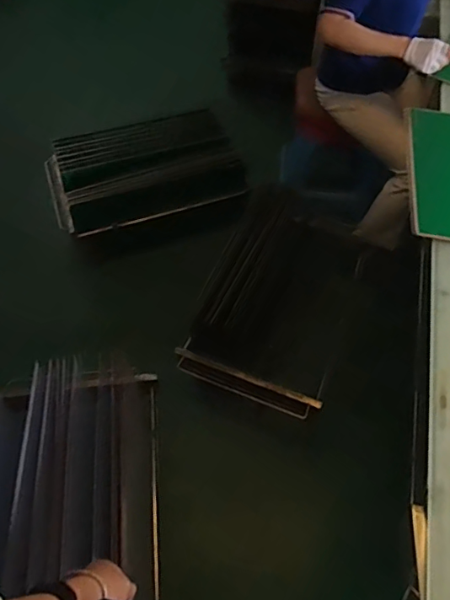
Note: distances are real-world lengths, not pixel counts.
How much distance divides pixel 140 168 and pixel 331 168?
24.62 inches

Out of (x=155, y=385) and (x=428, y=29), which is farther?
(x=428, y=29)

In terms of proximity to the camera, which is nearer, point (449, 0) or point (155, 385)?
point (155, 385)

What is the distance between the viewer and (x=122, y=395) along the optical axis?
1.198m

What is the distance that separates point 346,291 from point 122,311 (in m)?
0.778

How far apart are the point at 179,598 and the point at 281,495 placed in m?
0.278

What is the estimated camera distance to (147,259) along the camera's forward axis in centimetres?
171.3

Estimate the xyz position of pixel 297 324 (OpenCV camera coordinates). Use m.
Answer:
(0.184, 0.055, 1.291)

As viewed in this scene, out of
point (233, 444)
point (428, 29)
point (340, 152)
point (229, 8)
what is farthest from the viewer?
point (229, 8)

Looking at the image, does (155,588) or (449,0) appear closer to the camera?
(155,588)

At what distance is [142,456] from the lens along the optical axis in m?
1.190

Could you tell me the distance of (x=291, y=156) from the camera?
163.2 cm

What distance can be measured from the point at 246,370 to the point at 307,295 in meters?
0.250

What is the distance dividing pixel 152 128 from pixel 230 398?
2.817 ft

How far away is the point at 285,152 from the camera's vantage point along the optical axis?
1.645 metres

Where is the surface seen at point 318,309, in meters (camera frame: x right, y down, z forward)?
(0.243, 0.019, 1.319)

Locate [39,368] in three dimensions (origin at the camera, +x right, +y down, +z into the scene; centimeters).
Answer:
(-37.8, 13.3, 107.5)

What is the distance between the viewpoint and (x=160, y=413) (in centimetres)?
124.9

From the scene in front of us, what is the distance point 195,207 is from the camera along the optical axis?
1635mm

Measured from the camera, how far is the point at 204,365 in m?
1.249

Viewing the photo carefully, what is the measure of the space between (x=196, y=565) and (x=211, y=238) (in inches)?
37.69

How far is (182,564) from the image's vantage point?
111.3 cm

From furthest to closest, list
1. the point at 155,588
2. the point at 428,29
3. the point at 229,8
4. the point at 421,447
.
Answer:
the point at 229,8, the point at 428,29, the point at 155,588, the point at 421,447
